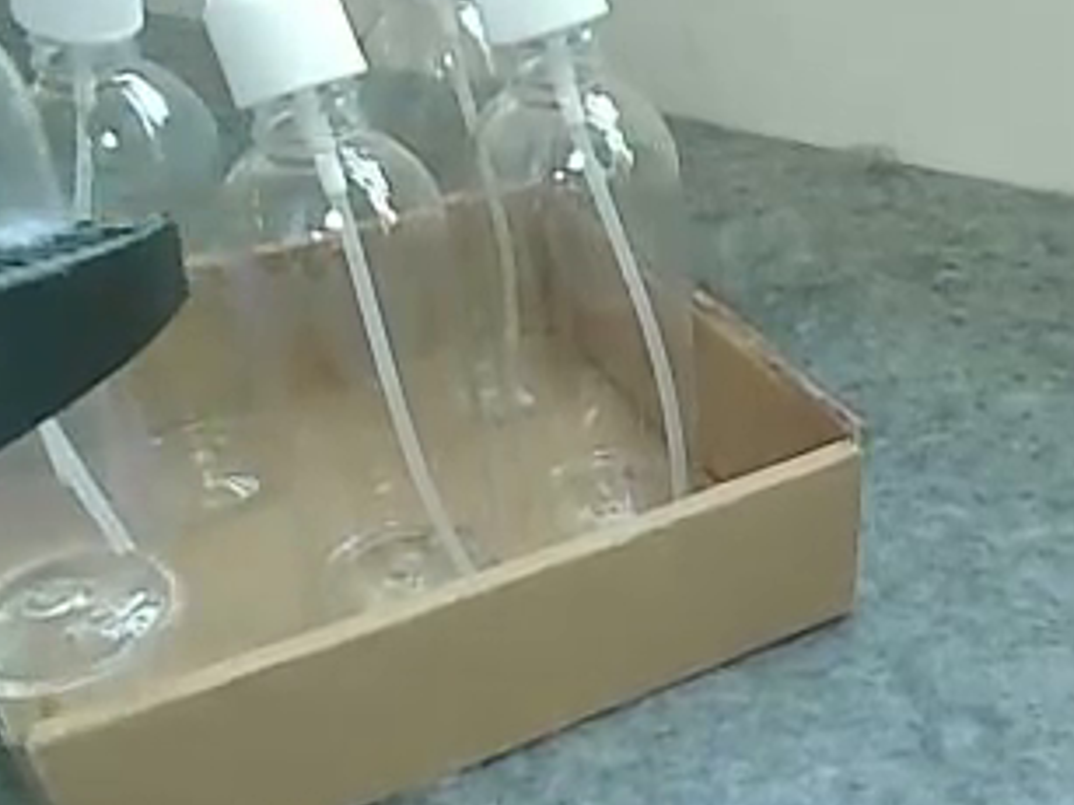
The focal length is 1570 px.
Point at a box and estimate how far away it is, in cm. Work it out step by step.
Position in the image: (264, 722)
Opposite edges: (40, 792), (851, 420)
Size in pixels = √((851 - 40)² + (792 - 420)²) = 892 px
True size ≈ 15.3 cm
Distance = focal length × true size / size in pixels = 1570 × 15.3 / 892 = 26.9 cm
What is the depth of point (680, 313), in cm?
31.5
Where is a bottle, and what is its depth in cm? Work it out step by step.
Position in the image: (575, 152)
Opposite edges: (480, 161), (666, 131)
Size in pixels = √((666 - 480)² + (161 - 131)²) = 188 px
True size ≈ 3.5 cm
Distance = focal length × true size / size in pixels = 1570 × 3.5 / 188 = 29.2 cm
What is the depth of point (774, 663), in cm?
30.8
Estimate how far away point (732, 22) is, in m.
0.50
